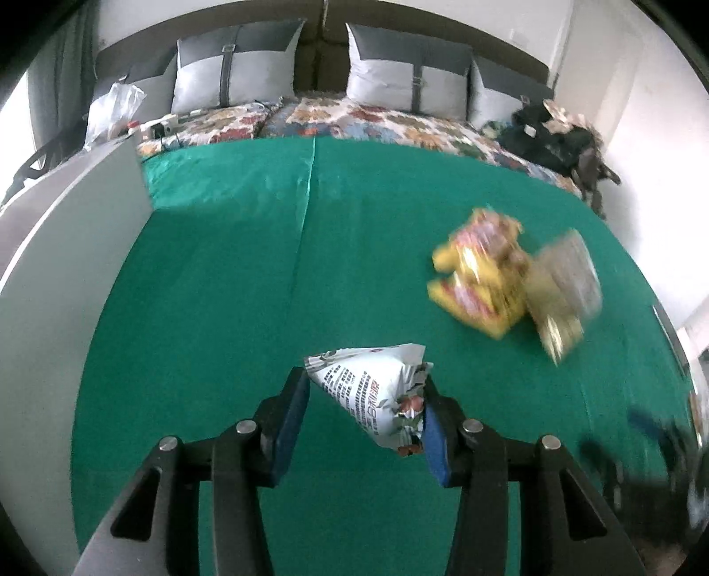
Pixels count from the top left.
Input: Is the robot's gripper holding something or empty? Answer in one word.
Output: Holding
Input: Give the depth of the white snack packet at pixel (368, 386) relative to the camera. (Unit: inches)
Output: around 3.6 inches
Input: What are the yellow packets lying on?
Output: A green cloth
Input: Distance, the white snack packet at pixel (368, 386) to the green blanket at pixel (220, 287)? (Unit: inches)
Output: around 6.0 inches
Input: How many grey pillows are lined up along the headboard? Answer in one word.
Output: Four
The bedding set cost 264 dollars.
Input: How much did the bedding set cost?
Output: The bedding set cost 264 dollars.
